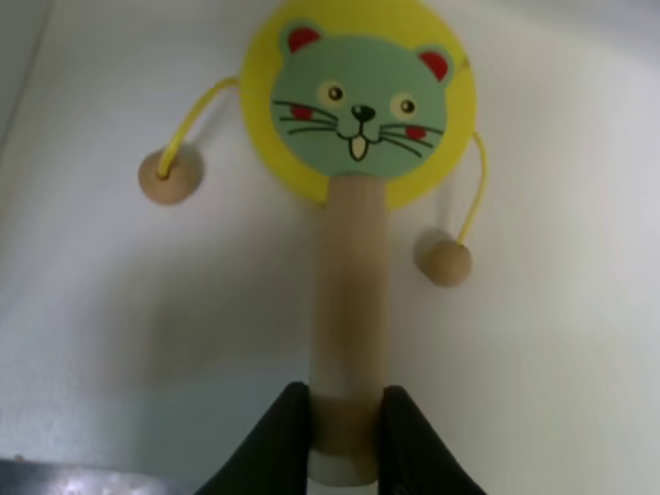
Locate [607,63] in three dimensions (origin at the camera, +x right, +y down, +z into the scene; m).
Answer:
(0.092, -0.061, 0.145)

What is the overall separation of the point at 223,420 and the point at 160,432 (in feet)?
0.046

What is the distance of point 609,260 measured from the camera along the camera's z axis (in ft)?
0.451

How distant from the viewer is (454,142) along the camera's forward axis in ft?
0.343

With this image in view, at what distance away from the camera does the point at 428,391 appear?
120 mm

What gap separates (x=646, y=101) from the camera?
14.8cm

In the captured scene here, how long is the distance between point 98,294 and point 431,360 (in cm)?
8.4

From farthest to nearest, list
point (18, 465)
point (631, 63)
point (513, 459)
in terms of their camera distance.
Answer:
point (631, 63) → point (513, 459) → point (18, 465)

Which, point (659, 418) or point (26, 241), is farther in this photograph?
point (659, 418)

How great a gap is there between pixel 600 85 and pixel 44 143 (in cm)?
16.1

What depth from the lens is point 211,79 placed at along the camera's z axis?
11.5cm

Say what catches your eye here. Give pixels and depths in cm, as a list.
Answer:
- wooden rattle drum (359, 102): 10.1 cm
- white shelf floor (622, 277): 13.8 cm

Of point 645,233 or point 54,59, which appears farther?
point 645,233

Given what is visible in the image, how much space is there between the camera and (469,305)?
12.5 cm

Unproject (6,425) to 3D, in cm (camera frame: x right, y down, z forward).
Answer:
(-6.8, 3.8, 9.6)

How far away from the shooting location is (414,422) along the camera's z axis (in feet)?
0.256

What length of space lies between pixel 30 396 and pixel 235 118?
0.078 m

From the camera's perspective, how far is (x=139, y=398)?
10.3 centimetres
